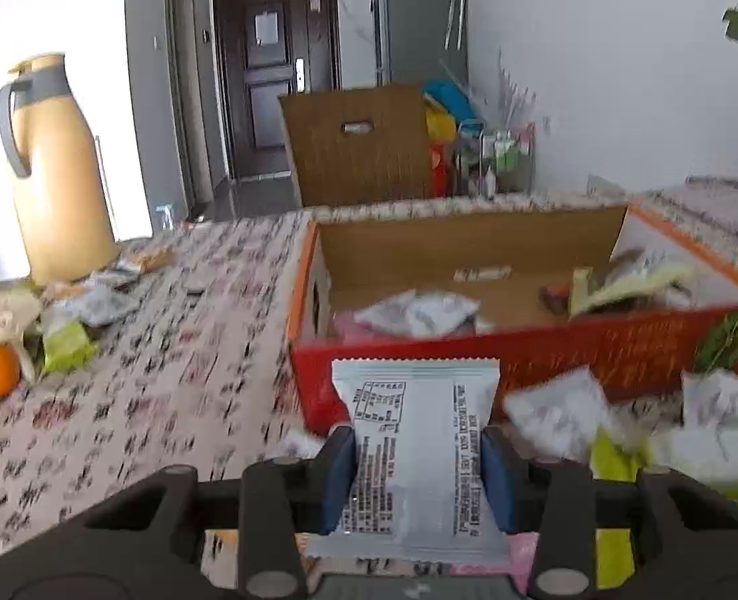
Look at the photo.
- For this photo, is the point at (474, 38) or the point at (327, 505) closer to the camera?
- the point at (327, 505)
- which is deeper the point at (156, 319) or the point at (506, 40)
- the point at (506, 40)
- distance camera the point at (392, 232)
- approximately 0.471 m
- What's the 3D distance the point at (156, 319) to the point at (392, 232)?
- approximately 0.249 m
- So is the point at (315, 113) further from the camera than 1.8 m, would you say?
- no
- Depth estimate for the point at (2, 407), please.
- approximately 0.343 m
